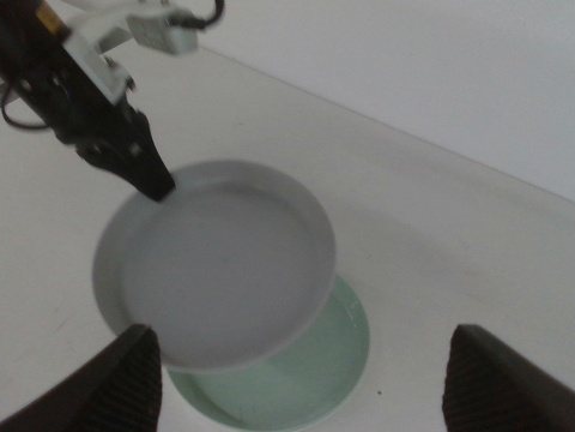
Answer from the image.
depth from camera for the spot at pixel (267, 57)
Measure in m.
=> The camera sees the spot at pixel (267, 57) at a depth of 0.814 m.
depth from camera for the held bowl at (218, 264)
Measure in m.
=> The camera sees the held bowl at (218, 264) at a depth of 0.439 m.
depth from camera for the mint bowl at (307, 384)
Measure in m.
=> The camera sees the mint bowl at (307, 384) at a depth of 0.483 m.
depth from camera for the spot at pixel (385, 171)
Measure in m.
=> The camera sees the spot at pixel (385, 171) at a depth of 0.671 m.
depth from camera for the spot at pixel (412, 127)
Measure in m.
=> The camera sees the spot at pixel (412, 127) at a depth of 0.736 m.
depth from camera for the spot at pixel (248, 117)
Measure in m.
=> The camera sees the spot at pixel (248, 117) at a depth of 0.741 m.
